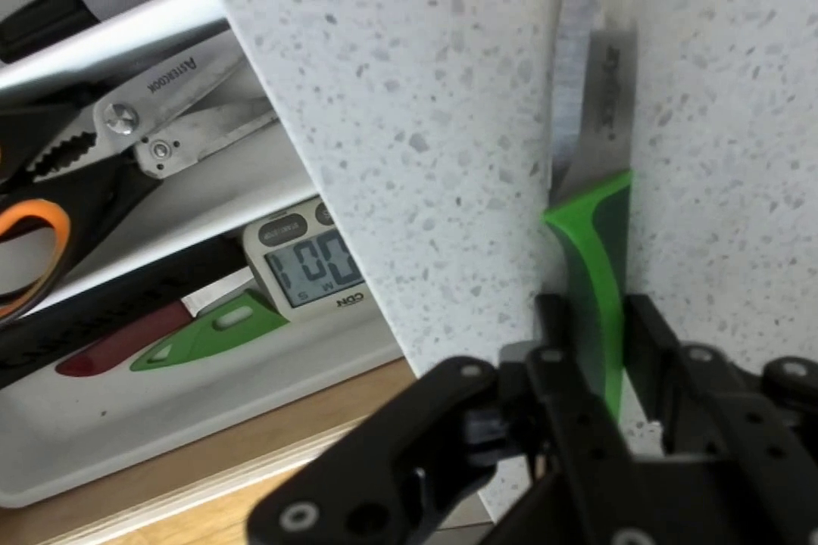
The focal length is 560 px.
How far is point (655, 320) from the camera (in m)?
0.149
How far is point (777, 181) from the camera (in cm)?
16.3
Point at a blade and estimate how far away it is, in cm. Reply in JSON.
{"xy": [210, 129], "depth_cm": 27.8}
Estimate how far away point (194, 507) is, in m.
0.271
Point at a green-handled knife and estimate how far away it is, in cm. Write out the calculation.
Pixel: (587, 214)
Endpoints: (549, 205), (628, 208)
Span in the image = √((628 - 549)² + (208 - 205)²) = 79 px
True span ≈ 2.2 cm
Depth = focal length × true span / span in the image = 560 × 2.2 / 79 = 15.6 cm
